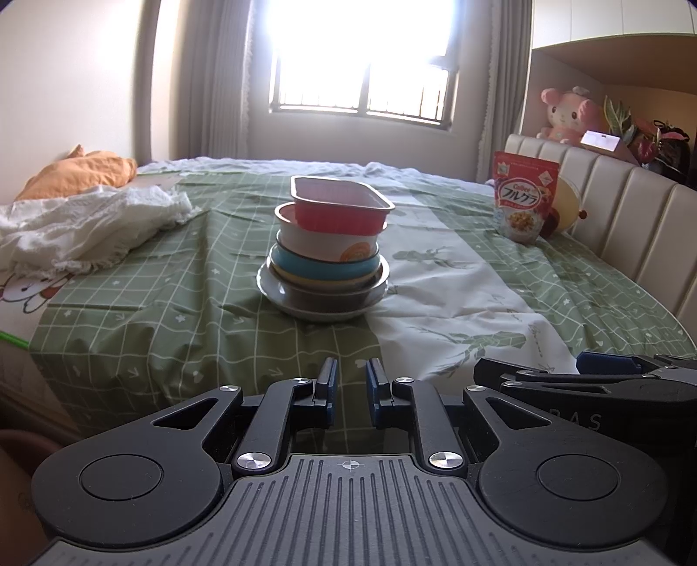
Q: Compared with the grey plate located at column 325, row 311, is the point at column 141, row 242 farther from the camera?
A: yes
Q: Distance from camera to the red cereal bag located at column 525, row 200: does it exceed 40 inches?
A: no
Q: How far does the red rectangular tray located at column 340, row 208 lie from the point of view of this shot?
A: 14.2 inches
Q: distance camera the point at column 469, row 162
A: 92.2 inches
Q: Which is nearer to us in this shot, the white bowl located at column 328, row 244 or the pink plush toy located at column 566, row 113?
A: the white bowl
